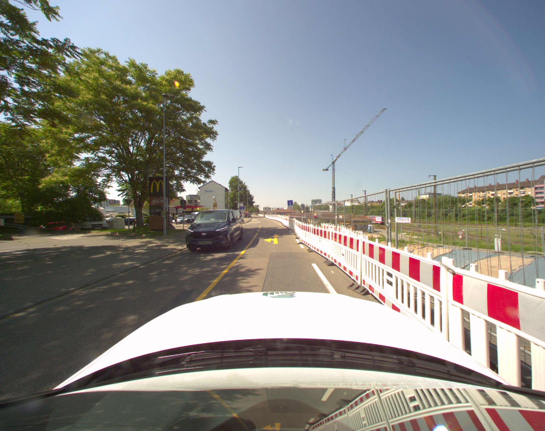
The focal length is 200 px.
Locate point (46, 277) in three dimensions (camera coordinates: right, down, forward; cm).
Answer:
(-589, 160, 523)

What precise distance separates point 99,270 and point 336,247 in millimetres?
6853

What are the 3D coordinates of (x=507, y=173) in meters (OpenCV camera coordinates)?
(2.36, -0.41, 2.08)

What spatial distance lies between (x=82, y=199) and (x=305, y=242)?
2239cm

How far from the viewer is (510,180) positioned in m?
2.08

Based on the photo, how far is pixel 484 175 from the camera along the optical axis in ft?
7.69

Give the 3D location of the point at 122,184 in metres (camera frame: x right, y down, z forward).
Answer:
(-13.85, -2.67, 18.36)

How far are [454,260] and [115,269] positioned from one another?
899 inches

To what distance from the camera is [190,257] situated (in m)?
7.97

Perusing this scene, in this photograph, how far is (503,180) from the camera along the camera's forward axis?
6.76ft

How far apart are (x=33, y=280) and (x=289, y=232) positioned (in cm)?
1327

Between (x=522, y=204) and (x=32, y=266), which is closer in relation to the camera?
(x=522, y=204)

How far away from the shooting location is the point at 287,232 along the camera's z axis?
55.2 feet

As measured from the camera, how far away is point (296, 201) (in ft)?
72.9

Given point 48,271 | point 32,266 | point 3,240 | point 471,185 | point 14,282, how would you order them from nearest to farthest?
1. point 471,185
2. point 14,282
3. point 48,271
4. point 32,266
5. point 3,240

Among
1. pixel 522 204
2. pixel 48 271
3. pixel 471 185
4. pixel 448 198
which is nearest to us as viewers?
pixel 522 204

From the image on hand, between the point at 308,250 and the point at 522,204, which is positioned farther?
the point at 308,250

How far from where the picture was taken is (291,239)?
12.4m

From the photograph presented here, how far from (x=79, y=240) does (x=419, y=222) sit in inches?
673

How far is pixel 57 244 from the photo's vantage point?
10962 mm

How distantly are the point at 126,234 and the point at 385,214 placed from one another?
17222mm

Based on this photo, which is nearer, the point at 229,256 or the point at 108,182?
the point at 229,256

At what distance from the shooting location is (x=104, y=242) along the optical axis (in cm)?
1136
